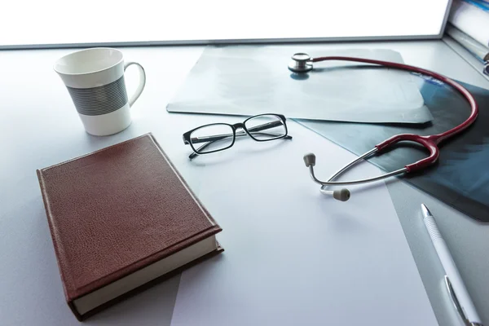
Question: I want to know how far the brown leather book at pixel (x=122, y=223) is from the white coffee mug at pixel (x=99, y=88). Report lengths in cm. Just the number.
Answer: 20.2

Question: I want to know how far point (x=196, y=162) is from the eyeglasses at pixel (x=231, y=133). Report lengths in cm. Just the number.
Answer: 7.3

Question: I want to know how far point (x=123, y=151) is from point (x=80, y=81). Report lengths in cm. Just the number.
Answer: 10.3

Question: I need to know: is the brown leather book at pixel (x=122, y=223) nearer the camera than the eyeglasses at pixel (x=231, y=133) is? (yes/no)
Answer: yes

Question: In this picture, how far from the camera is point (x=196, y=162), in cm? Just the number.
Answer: 55.4

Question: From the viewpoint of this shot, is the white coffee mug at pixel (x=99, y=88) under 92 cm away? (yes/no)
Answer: yes

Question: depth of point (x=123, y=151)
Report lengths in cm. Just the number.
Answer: 52.1

